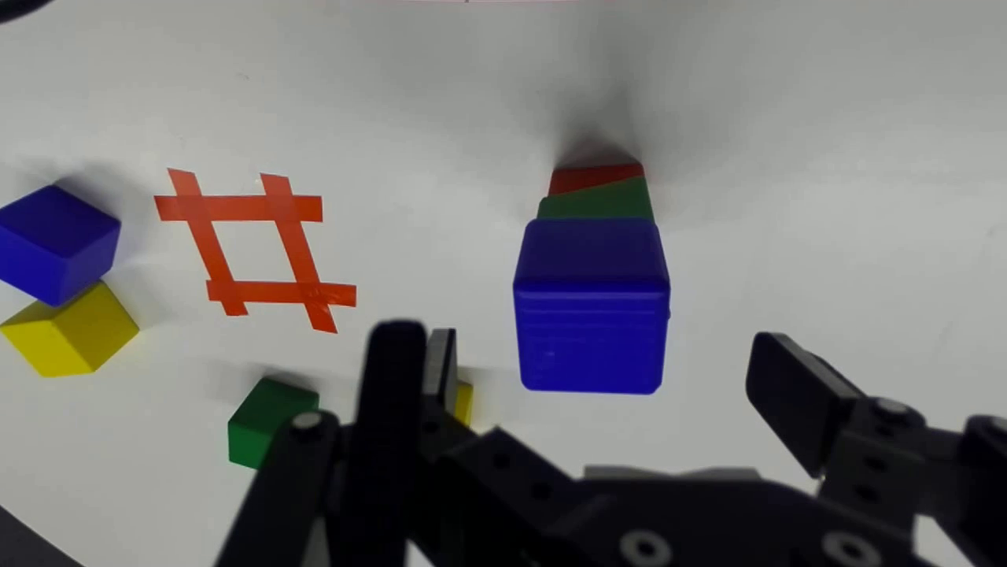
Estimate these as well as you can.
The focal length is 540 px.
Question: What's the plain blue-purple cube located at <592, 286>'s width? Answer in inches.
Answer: About 1.9 inches

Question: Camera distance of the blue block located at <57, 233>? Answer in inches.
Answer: About 13.5 inches

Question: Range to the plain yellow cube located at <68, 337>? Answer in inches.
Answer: About 14.9 inches

